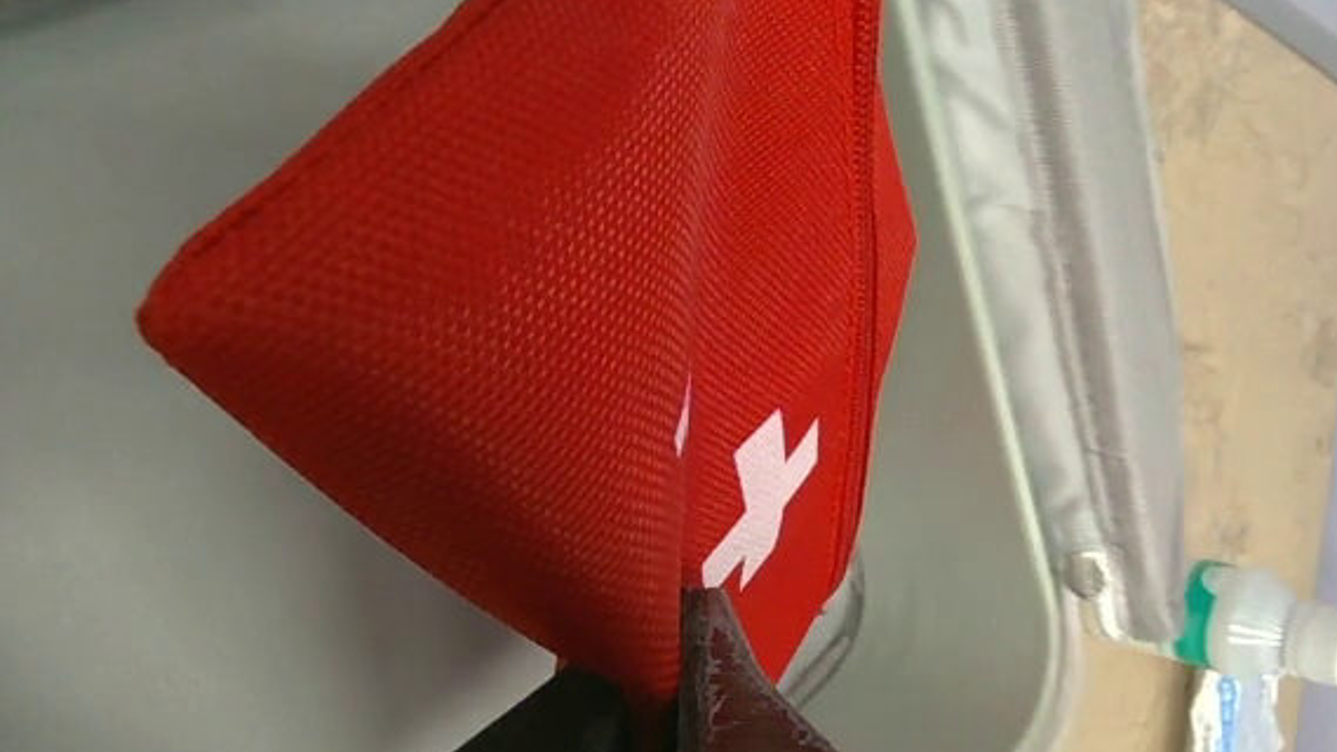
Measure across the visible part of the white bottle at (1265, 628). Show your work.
Actual span ≈ 3.8 cm
Opposite edges: (1249, 677), (1280, 584)
Span in the image = √((1280 − 1249)² + (677 − 584)²) = 98 px
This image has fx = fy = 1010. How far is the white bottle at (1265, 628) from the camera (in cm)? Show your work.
Depth = focal length × actual span ÷ span in the image = 1010 × 3.8 ÷ 98 = 39.2 cm
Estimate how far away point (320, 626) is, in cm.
21.3
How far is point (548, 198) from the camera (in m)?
0.09
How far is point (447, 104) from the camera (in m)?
0.08
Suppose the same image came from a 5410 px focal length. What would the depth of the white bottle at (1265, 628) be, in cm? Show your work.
Depth = focal length × actual span ÷ span in the image = 5410 × 3.8 ÷ 98 = 209.8 cm
